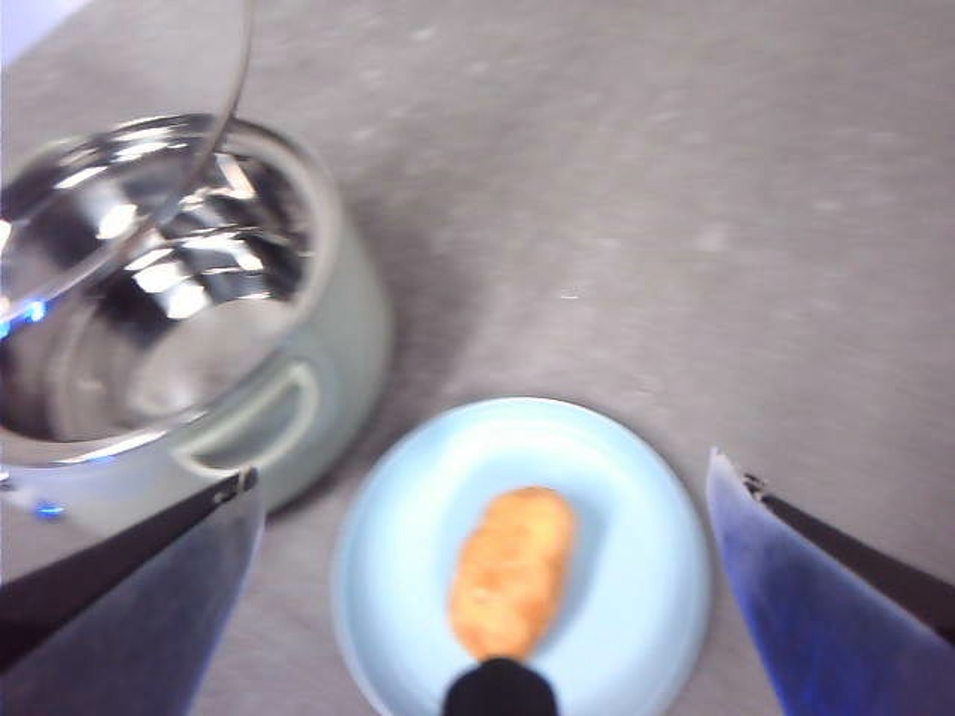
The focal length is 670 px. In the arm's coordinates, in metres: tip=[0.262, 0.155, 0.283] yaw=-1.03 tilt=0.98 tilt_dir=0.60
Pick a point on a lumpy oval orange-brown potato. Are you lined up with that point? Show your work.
Lumpy oval orange-brown potato: at (512, 563)
Where the gripper would land if lowered vertically: (531, 695)
Gap right in the picture ≈ -0.006 m
Gap up in the picture ≈ 0.050 m
Picture right, in the arm's axes = (cos(yaw), sin(yaw)) = (cos(-1.03), sin(-1.03)) = (0.515, -0.857)
Picture up, in the arm's axes = (-sin(yaw), cos(yaw)) = (0.857, 0.515)
Move = gap right × picture right + gap up × picture up = -0.006 × (0.515, -0.857) + 0.050 × (0.857, 0.515) = (0.040, 0.031) m
Target = tip + move = (0.262, 0.155) + (0.040, 0.031) = (0.302, 0.186) m
Length of the move = √(0.040² + 0.031²) = 0.051 m
Lined up (within 0.02 m)? 0.051 ≥ 0.02, so no
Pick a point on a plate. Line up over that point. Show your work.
Plate: at (618, 652)
Where the gripper would land if lowered vertically: (531, 695)
Gap right in the picture ≈ 0.047 m
Gap up in the picture ≈ 0.020 m
Picture right, in the arm's axes = (cos(yaw), sin(yaw)) = (cos(-1.03), sin(-1.03)) = (0.515, -0.857)
Picture up, in the arm's axes = (-sin(yaw), cos(yaw)) = (0.857, 0.515)
Move = gap right × picture right + gap up × picture up = 0.047 × (0.515, -0.857) + 0.020 × (0.857, 0.515) = (0.041, -0.030) m
Target = tip + move = (0.262, 0.155) + (0.041, -0.030) = (0.303, 0.125) m
Length of the move = √(0.041² + (-0.030)²) = 0.051 m
Lined up before the move (within 0.02 m)? 0.051 ≥ 0.02, so no
